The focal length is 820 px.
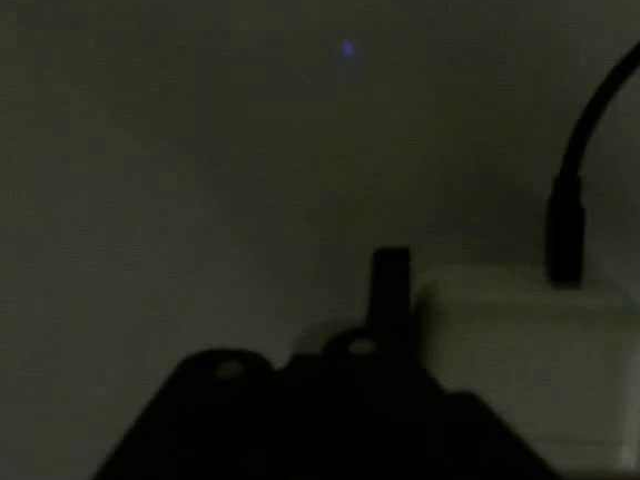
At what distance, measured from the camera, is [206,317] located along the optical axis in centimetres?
19.4

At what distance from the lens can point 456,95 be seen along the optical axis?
0.177 metres

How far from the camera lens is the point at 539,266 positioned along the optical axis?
0.592ft

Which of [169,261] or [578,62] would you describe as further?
[169,261]

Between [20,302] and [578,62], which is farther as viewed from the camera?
[20,302]

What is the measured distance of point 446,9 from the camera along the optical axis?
173mm

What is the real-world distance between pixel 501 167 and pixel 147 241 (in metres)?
0.082

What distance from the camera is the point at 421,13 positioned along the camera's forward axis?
0.572ft

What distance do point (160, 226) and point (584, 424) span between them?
0.103 metres

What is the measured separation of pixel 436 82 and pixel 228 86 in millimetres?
46

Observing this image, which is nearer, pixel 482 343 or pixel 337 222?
pixel 482 343

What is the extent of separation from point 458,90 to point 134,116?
0.237 feet

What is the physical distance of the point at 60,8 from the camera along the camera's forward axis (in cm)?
18.6

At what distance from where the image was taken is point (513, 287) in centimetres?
16.8

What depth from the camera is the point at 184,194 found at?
0.621 ft

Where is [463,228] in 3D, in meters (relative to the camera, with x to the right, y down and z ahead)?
(0.033, -0.002, 0.182)

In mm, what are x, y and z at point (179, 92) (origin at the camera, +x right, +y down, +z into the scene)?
(-30, -33, 185)
